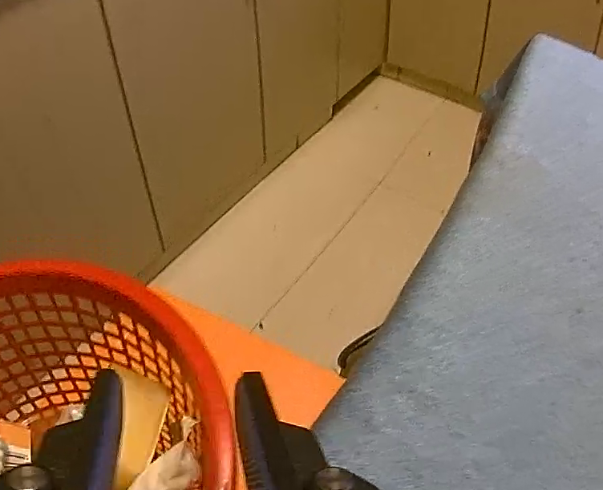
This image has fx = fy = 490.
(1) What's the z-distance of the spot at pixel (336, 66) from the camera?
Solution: Close to 56.3in.
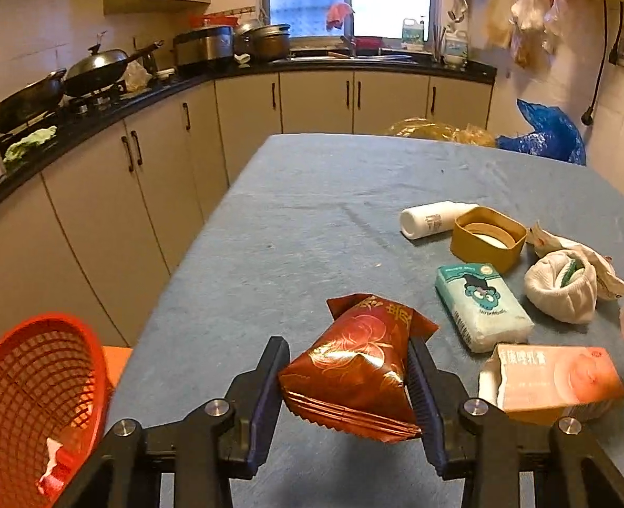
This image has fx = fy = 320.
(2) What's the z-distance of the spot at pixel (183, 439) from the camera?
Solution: Close to 2.5in.
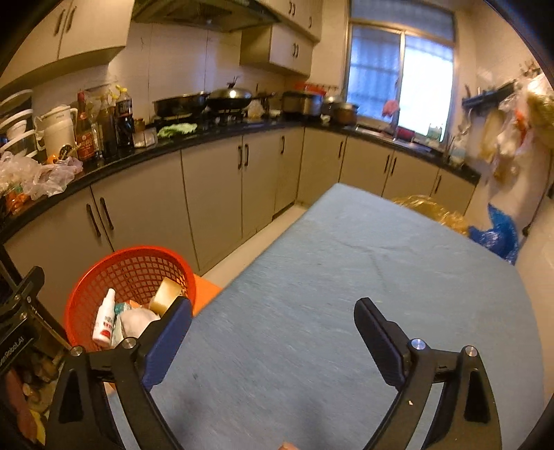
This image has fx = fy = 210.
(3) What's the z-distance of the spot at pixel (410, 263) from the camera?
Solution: Close to 12.7in.
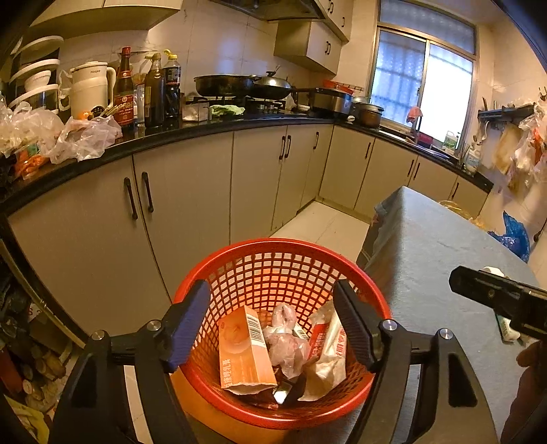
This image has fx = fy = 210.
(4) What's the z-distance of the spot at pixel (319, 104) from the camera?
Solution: Close to 58.5in.
